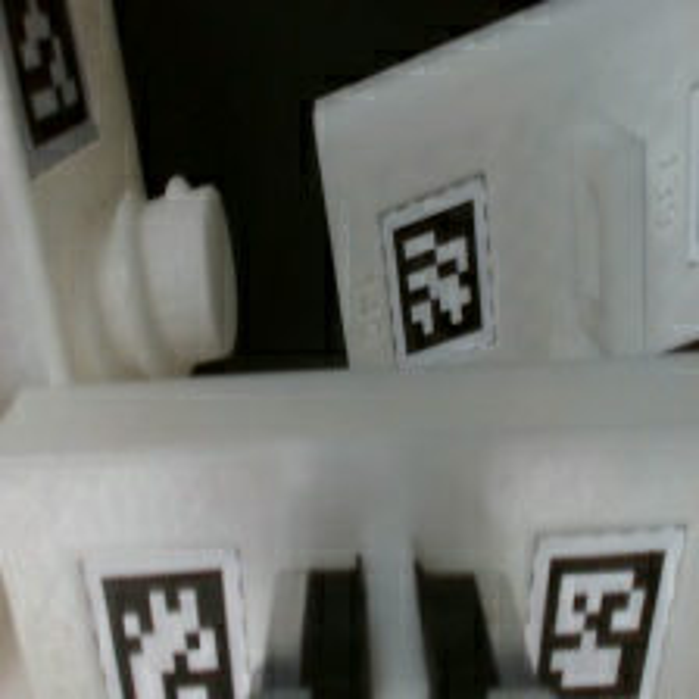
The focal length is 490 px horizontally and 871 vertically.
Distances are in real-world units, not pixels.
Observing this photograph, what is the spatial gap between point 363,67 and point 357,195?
1.9 cm

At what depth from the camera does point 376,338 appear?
0.401ft

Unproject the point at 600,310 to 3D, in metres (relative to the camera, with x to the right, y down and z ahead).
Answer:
(0.055, -0.004, 0.110)

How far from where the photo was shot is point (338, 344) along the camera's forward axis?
0.442 feet

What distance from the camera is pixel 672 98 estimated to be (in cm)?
11.2

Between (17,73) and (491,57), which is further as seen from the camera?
(491,57)

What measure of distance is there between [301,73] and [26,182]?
0.061 metres

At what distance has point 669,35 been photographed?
0.109 metres

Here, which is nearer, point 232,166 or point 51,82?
point 51,82

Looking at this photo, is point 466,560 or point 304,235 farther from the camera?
point 304,235

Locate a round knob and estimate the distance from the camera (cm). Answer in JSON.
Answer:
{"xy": [173, 266], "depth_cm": 9.0}

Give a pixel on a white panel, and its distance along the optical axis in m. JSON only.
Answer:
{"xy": [547, 188], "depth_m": 0.115}

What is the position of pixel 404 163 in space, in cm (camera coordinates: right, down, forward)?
(1.1, -2.3, 11.4)

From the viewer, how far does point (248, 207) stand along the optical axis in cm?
12.6

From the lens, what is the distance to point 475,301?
0.397 feet

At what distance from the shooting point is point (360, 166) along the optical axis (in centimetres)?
11.4

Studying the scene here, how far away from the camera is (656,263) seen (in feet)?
0.393

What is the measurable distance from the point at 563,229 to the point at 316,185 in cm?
6.0
